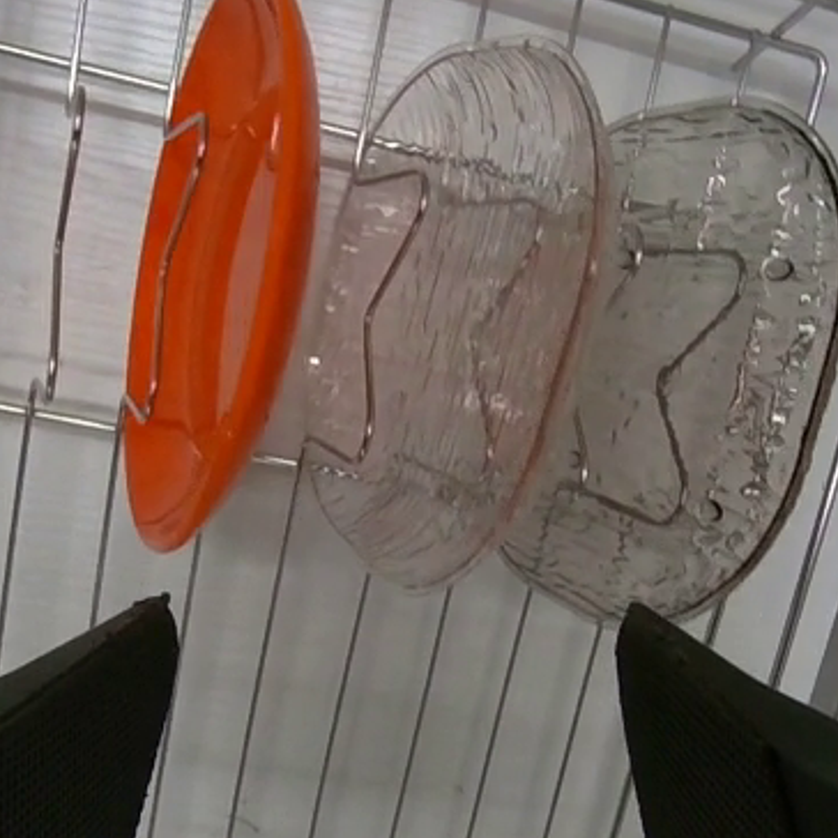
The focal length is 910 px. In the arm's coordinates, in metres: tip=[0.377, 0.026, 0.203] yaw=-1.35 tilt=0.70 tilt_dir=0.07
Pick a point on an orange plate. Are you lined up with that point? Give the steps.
Orange plate: pixel (229, 245)
Spot straight below the gripper: (352, 465)
Gap right in the image ≈ -0.030 m
Gap up in the image ≈ 0.066 m
Image right, in the arm's axes = (cos(yaw), sin(yaw)) = (cos(-1.35), sin(-1.35)) = (0.219, -0.976)
Image up, in the arm's axes = (-sin(yaw), cos(yaw)) = (0.976, 0.219)
Move = gap right × image right + gap up × image up = -0.030 × (0.219, -0.976) + 0.066 × (0.976, 0.219) = (0.058, 0.044) m
Target = tip + move = (0.377, 0.026) + (0.058, 0.044) = (0.435, 0.070) m
Distance to move = √(0.058² + 0.044²) = 0.073 m
Lined up (within 0.02 m)? 0.073 ≥ 0.02, so no
